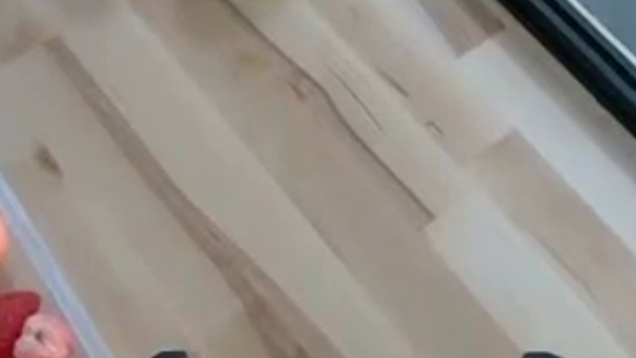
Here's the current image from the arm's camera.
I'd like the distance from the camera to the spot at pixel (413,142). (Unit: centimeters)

I'd estimate 41.6 centimeters.

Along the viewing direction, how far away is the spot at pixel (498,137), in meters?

The spot at pixel (498,137) sits about 0.421 meters away.

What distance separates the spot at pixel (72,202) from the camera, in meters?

Estimated at 0.386 meters.

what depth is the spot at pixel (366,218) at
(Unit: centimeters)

That's 39.4 centimeters.

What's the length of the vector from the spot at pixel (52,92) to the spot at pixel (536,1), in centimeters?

Straight line: 28.7 centimeters.

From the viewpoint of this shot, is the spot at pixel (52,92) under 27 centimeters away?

No.

